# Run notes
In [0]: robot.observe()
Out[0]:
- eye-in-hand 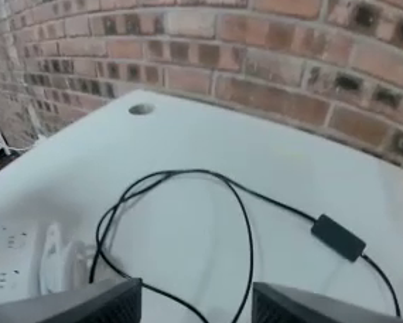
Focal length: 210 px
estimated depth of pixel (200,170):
12 in
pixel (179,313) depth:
6 in
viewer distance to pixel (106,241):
8 in
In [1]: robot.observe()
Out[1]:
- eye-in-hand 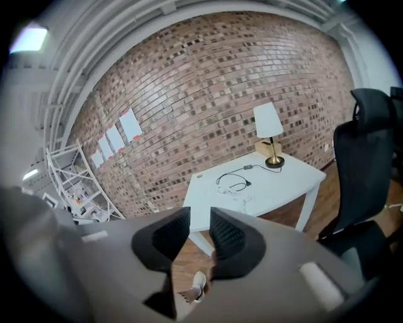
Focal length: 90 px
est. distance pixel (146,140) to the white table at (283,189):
44 in
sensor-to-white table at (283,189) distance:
14 in
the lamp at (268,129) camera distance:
17 in
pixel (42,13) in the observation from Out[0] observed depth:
21 in
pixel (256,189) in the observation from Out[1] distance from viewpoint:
17 in
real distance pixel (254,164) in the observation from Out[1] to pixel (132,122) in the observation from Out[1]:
47 in
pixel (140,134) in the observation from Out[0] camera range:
15 in
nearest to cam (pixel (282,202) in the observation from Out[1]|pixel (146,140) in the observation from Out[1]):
pixel (282,202) in the observation from Out[1]
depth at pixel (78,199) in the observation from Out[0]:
10 in
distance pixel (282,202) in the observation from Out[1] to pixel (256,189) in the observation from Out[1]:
6 in
